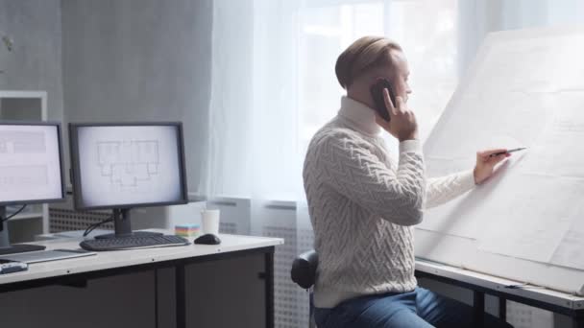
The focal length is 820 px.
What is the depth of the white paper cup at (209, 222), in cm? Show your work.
Edges: (210, 209), (210, 233)
Physical size ≈ 9.4 cm
Apparent size = 233 − 209 = 24 px
Depth = focal length × physical size / apparent size = 820 × 9.4 / 24 = 321.2 cm
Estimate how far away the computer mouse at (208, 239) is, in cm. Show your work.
Edges: (193, 241), (220, 241)
Physical size ≈ 9.6 cm
Apparent size = 220 − 193 = 27 px
Depth = focal length × physical size / apparent size = 820 × 9.6 / 27 = 291.6 cm
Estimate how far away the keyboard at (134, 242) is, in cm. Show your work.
Edges: (80, 246), (186, 238)
Physical size ≈ 36.5 cm
Apparent size = √((186 − 80)² + (246 − 238)²) = 106 px
Depth = focal length × physical size / apparent size = 820 × 36.5 / 106 = 282.4 cm
